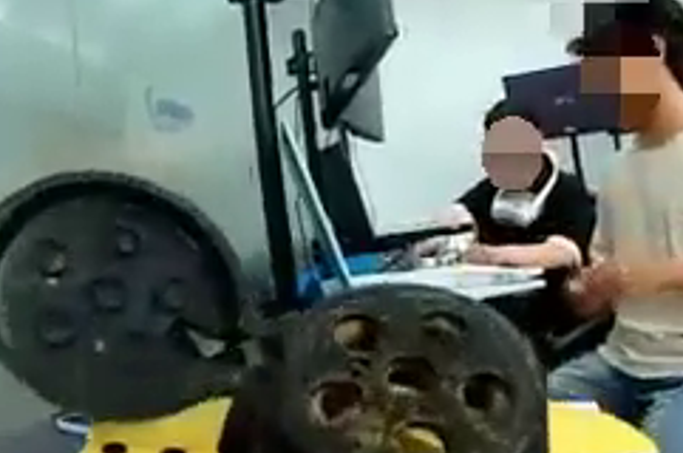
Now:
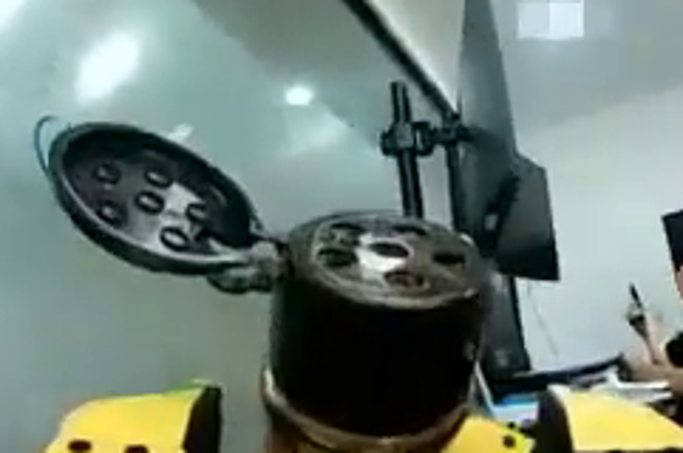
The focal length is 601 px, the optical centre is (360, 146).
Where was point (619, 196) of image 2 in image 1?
[459, 50]
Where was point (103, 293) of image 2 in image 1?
out of view
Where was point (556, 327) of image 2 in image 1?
[392, 178]
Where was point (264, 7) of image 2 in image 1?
out of view
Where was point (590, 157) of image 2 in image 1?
[431, 9]
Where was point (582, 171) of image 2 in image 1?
[422, 22]
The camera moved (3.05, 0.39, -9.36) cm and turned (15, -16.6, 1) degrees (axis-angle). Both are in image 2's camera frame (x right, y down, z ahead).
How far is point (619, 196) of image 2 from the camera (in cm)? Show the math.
Same point in image 1: (459, 50)
Lens distortion: too large to triangulate
Depth ≈ 294.8 cm
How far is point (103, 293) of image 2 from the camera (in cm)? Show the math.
Same point in image 1: out of view, so can't triangulate
Depth ≈ 78.9 cm
